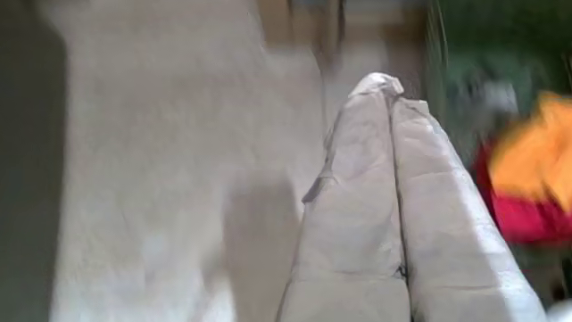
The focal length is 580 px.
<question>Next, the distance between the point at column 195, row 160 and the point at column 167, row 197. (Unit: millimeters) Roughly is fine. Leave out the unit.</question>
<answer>70</answer>
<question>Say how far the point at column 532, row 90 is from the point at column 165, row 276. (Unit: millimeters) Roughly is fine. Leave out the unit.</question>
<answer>624</answer>
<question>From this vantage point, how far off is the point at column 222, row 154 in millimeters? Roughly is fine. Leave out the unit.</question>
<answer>907</answer>
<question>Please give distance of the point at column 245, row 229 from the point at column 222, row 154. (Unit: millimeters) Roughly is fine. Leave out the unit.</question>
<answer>122</answer>
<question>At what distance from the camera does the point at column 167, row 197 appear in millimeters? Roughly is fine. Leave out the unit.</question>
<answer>896</answer>
